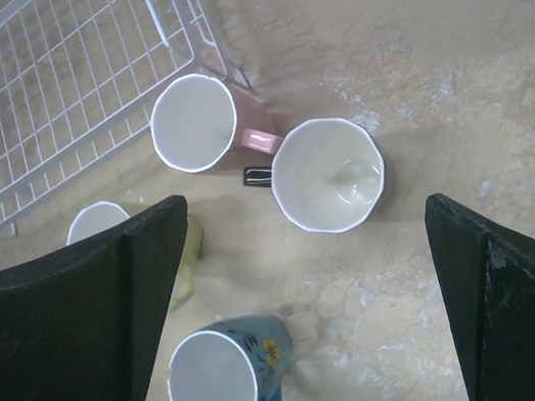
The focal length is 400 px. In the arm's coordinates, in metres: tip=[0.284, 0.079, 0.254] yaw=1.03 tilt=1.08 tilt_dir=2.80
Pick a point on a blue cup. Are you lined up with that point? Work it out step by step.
Blue cup: pixel (221, 364)
Spot straight below the gripper: (402, 214)
Offset right in the picture ≈ -0.158 m
Offset up in the picture ≈ -0.133 m
Picture right, in the arm's axes = (cos(yaw), sin(yaw)) = (cos(1.03), sin(1.03)) = (0.515, 0.857)
Picture up, in the arm's axes = (-sin(yaw), cos(yaw)) = (-0.857, 0.515)
Move = offset right × picture right + offset up × picture up = -0.158 × (0.515, 0.857) + (-0.133) × (-0.857, 0.515) = (0.033, -0.204) m
Goal = tip + move = (0.284, 0.079) + (0.033, -0.204) = (0.317, -0.125) m
Distance to move = √(0.033² + (-0.204)²) = 0.207 m
Lined up (within 0.02 m)? 0.207 ≥ 0.02, so no
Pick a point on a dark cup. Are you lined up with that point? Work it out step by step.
Dark cup: pixel (327, 174)
Spot straight below the gripper: (402, 214)
Offset right in the picture ≈ -0.071 m
Offset up in the picture ≈ 0.040 m
Picture right, in the arm's axes = (cos(yaw), sin(yaw)) = (cos(1.03), sin(1.03)) = (0.515, 0.857)
Picture up, in the arm's axes = (-sin(yaw), cos(yaw)) = (-0.857, 0.515)
Move = offset right × picture right + offset up × picture up = -0.071 × (0.515, 0.857) + 0.040 × (-0.857, 0.515) = (-0.071, -0.040) m
Goal = tip + move = (0.284, 0.079) + (-0.071, -0.040) = (0.213, 0.039) m
Distance to move = √((-0.071)² + (-0.040)²) = 0.081 m
Lined up (within 0.02 m)? 0.081 ≥ 0.02, so no
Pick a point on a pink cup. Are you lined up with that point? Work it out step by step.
Pink cup: pixel (194, 124)
Spot straight below the gripper: (402, 214)
Offset right in the picture ≈ -0.179 m
Offset up in the picture ≈ 0.086 m
Picture right, in the arm's axes = (cos(yaw), sin(yaw)) = (cos(1.03), sin(1.03)) = (0.515, 0.857)
Picture up, in the arm's axes = (-sin(yaw), cos(yaw)) = (-0.857, 0.515)
Move = offset right × picture right + offset up × picture up = -0.179 × (0.515, 0.857) + 0.086 × (-0.857, 0.515) = (-0.166, -0.109) m
Goal = tip + move = (0.284, 0.079) + (-0.166, -0.109) = (0.118, -0.030) m
Distance to move = √((-0.166)² + (-0.109)²) = 0.199 m
Lined up (within 0.02 m)? 0.199 ≥ 0.02, so no
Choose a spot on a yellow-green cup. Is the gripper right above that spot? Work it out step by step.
Yellow-green cup: pixel (98, 222)
Spot straight below the gripper: (402, 214)
Offset right in the picture ≈ -0.264 m
Offset up in the picture ≈ -0.006 m
Picture right, in the arm's axes = (cos(yaw), sin(yaw)) = (cos(1.03), sin(1.03)) = (0.515, 0.857)
Picture up, in the arm's axes = (-sin(yaw), cos(yaw)) = (-0.857, 0.515)
Move = offset right × picture right + offset up × picture up = -0.264 × (0.515, 0.857) + (-0.006) × (-0.857, 0.515) = (-0.131, -0.229) m
Goal = tip + move = (0.284, 0.079) + (-0.131, -0.229) = (0.153, -0.150) m
Distance to move = √((-0.131)² + (-0.229)²) = 0.264 m
Lined up (within 0.02 m)? 0.264 ≥ 0.02, so no
